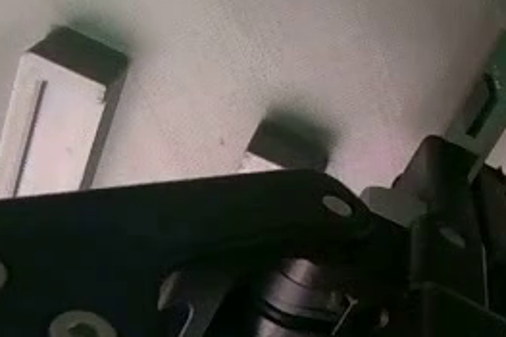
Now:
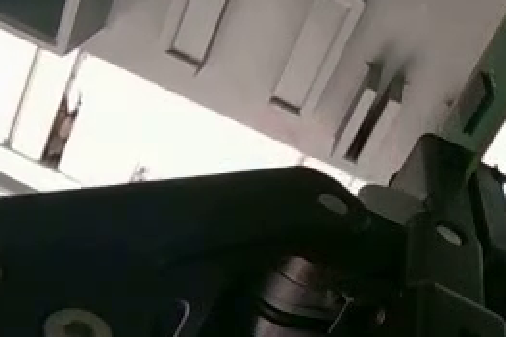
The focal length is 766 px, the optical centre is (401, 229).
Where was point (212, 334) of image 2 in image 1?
on the gripper
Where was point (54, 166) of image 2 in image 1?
out of view
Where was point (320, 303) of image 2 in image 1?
moved
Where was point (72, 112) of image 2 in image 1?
out of view
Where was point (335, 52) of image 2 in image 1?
hidden
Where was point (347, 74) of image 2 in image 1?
hidden
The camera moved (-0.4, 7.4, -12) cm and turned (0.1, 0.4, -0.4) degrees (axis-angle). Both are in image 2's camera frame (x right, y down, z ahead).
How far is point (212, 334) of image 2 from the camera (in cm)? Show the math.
In image 1: it moves with the camera, so can't triangulate
Estimated depth ≈ 10.8 cm
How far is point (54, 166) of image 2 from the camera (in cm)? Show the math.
In image 1: out of view, so can't triangulate
Estimated depth ≈ 34.9 cm
